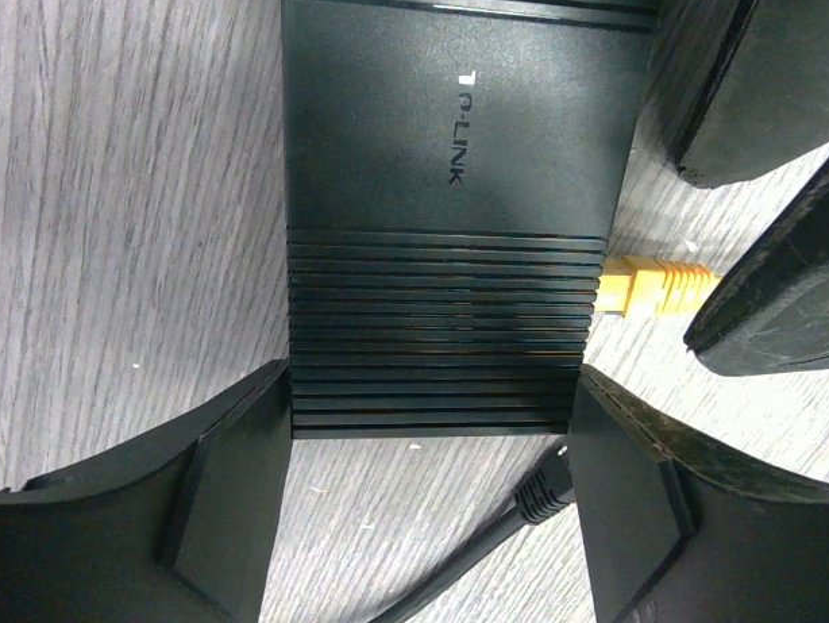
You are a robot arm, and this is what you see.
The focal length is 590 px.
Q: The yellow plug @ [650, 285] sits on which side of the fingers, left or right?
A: right
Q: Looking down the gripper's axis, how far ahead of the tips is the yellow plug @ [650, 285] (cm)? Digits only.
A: 0.9
